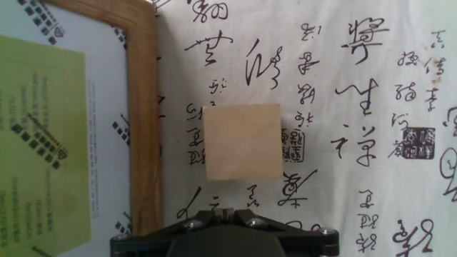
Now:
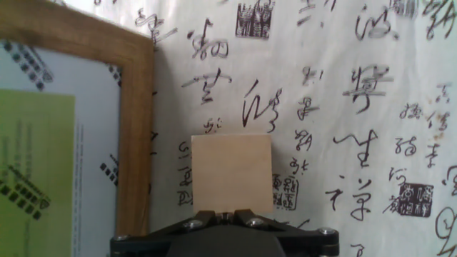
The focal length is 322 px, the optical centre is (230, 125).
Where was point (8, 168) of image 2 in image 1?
[27, 116]
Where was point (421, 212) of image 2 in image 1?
[425, 154]
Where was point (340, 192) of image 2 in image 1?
[345, 140]
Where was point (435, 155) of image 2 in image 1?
[435, 98]
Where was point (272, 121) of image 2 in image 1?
[274, 78]
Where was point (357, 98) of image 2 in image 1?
[355, 50]
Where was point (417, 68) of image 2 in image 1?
[411, 16]
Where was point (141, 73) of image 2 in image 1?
[144, 37]
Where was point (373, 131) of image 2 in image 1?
[373, 80]
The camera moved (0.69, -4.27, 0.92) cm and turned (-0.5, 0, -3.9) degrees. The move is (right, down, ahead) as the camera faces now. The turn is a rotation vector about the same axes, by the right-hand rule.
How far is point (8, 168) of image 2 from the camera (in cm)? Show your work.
In image 1: (27, 116)
Lens distortion: small
Corrected for the turn = (27, 116) rotated by (0.5, 0, 3.9) degrees = (28, 99)
Disparity in y = 99 − 168 = -69 px
Pixels from centre = 99 − 125 = -26 px
Depth = (focal length × move down − pixels from centre × move ahead) ÷ disparity = (322 × (-4.27) − (-26) × 0.92) ÷ (-69) = (-1374.94 − (-23.92)) ÷ (-69) = -1351.02 ÷ (-69) = 19.6 cm
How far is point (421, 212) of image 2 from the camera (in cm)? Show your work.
In image 1: (425, 154)
Lens distortion: small
Corrected for the turn = (425, 154) rotated by (0.5, 0, 3.9) degrees = (422, 164)
Disparity in y = 164 − 212 = -48 px
Pixels from centre = 164 − 125 = 39 px
Depth = (focal length × move down − pixels from centre × move ahead) ÷ disparity = (322 × (-4.27) − 39 × 0.92) ÷ (-48) = (-1374.94 − 35.88) ÷ (-48) = -1410.82 ÷ (-48) = 29.4 cm
